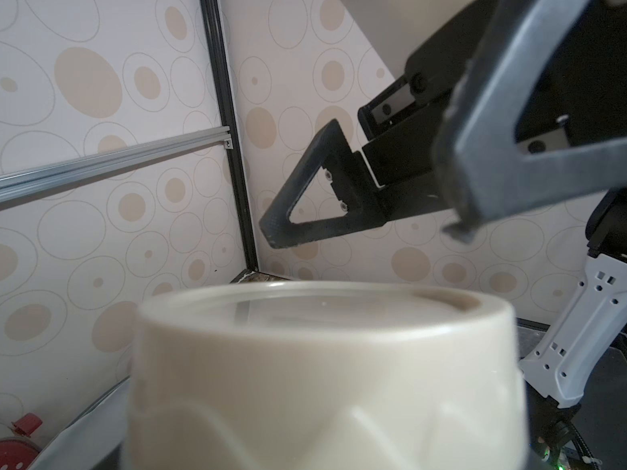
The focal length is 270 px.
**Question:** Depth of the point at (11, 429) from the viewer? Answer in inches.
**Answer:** about 15.3 in

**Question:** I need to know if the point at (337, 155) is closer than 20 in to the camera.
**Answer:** yep

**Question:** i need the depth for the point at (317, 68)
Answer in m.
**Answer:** about 0.646 m

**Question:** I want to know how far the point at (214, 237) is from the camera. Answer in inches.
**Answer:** about 32.8 in

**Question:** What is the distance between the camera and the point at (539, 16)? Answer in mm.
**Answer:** about 50 mm

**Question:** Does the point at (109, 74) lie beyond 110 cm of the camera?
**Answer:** nope

